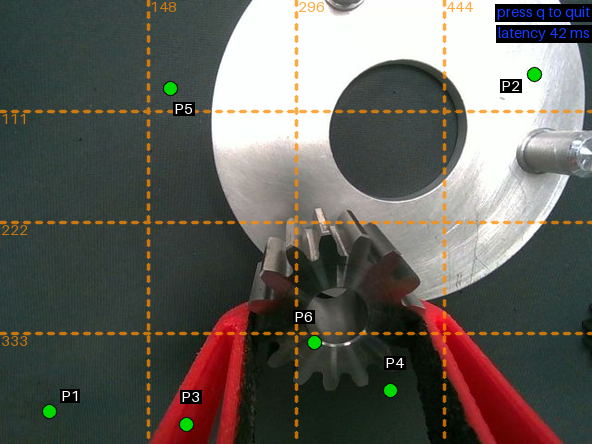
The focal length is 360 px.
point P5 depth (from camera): 5.0 inches
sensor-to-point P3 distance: 2.5 inches
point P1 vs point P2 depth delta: 1.6 inches
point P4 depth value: 6.2 inches
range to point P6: 3.4 inches
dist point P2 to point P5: 5.0 inches
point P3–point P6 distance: 1.4 inches
